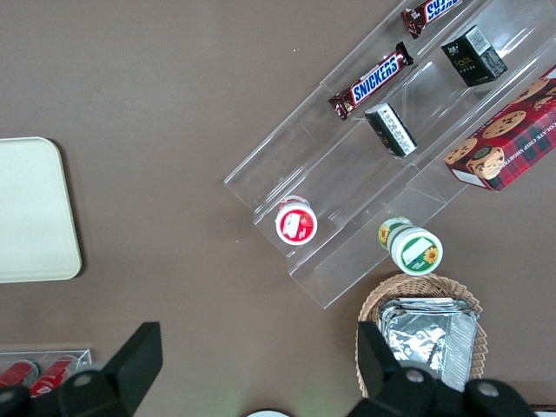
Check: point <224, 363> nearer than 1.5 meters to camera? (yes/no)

yes

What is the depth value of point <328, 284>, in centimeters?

about 54.3 centimeters

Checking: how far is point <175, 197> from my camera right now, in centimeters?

about 60.6 centimeters

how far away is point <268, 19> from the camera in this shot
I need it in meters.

about 0.542 meters

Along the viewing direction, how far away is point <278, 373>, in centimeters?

about 68.6 centimeters

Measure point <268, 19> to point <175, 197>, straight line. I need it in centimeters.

about 33.0 centimeters

